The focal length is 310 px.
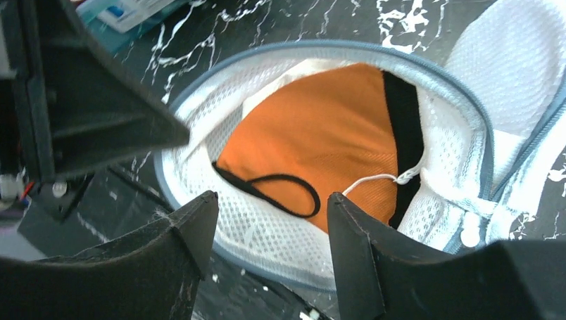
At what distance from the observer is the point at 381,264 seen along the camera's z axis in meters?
0.068

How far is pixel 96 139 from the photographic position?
160 millimetres

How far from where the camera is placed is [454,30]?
272mm

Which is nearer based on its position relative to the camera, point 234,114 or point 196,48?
point 234,114

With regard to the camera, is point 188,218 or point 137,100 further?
point 137,100

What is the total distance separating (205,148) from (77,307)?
165 mm

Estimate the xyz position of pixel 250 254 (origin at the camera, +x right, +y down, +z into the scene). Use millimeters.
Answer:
(-20, 57, 185)

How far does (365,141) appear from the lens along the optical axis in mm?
211

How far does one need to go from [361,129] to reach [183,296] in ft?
0.507

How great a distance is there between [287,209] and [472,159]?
11.9 centimetres

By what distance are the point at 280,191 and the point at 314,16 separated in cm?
19.0

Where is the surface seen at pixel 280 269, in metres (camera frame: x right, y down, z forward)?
(-0.001, 0.064, 0.178)

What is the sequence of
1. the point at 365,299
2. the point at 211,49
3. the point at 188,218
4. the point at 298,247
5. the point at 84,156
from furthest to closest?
the point at 211,49 > the point at 298,247 > the point at 84,156 > the point at 188,218 > the point at 365,299

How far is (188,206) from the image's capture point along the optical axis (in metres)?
0.121

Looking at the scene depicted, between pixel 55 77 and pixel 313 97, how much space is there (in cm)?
14.2

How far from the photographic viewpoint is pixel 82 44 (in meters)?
0.127

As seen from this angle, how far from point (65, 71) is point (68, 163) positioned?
0.149ft

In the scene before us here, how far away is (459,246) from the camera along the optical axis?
0.144 m

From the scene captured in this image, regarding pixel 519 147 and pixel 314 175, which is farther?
pixel 314 175

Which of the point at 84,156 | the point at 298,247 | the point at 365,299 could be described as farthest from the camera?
the point at 298,247

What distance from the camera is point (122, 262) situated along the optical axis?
2.51 inches

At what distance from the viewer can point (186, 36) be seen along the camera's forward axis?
342mm

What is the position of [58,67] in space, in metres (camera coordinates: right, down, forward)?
(-0.094, -0.039, 0.128)
